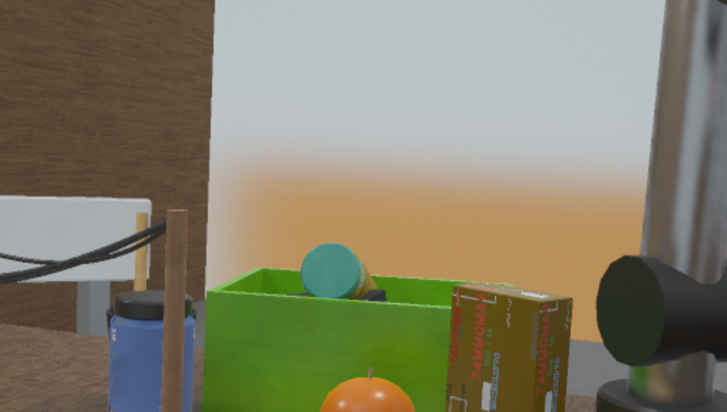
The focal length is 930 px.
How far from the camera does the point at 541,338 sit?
2.103 ft

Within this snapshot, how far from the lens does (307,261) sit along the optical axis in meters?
0.93

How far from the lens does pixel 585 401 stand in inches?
40.18

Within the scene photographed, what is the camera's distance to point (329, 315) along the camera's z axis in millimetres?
888

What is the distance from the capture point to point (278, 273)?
3.572ft

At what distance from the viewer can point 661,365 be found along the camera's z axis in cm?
88.8

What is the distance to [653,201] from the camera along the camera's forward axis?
896 mm

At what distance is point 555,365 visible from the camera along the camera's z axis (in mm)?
656

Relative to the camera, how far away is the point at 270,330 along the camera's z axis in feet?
2.94
